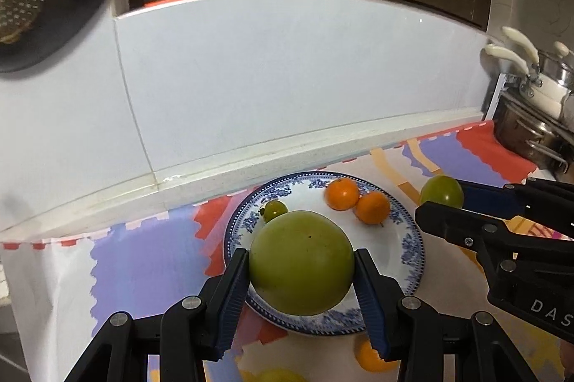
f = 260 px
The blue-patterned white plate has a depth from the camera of 270 millimetres.
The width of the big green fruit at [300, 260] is 44 millimetres.
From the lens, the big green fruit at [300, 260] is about 93 millimetres away.
